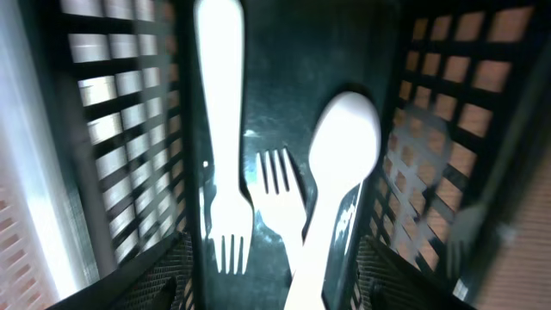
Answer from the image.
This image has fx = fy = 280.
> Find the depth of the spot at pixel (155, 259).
around 72 millimetres
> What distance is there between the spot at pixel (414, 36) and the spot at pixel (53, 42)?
around 126 millimetres
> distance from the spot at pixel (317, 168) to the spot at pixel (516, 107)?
around 92 millimetres
